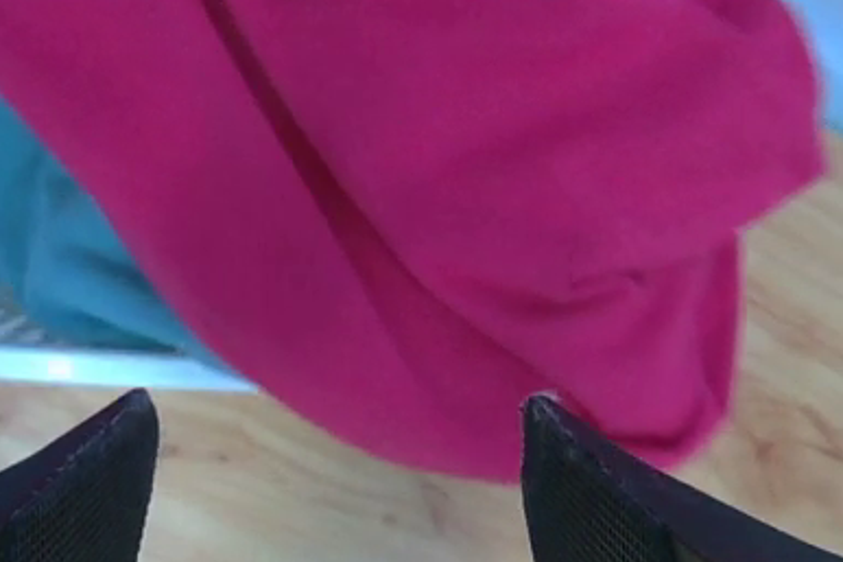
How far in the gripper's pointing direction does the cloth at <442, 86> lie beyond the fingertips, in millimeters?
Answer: 94 millimeters
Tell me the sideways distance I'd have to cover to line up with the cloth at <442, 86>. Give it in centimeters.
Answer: Right 2.5 centimeters
